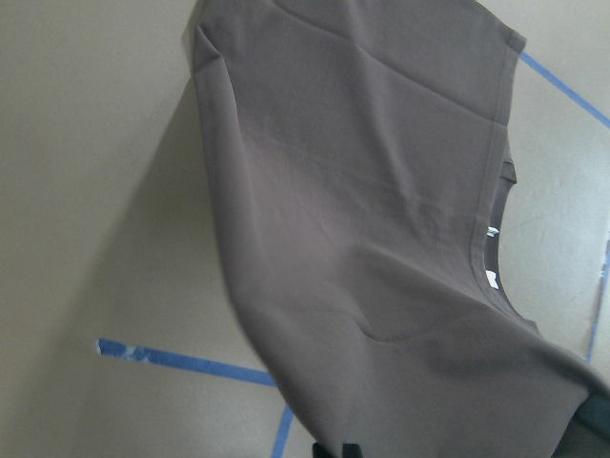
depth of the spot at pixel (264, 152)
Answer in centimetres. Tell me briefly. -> It's 35.4 centimeters away.
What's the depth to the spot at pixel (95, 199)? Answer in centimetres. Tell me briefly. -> Somewhere near 30.0 centimeters.
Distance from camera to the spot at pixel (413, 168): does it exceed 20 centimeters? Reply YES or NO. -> YES
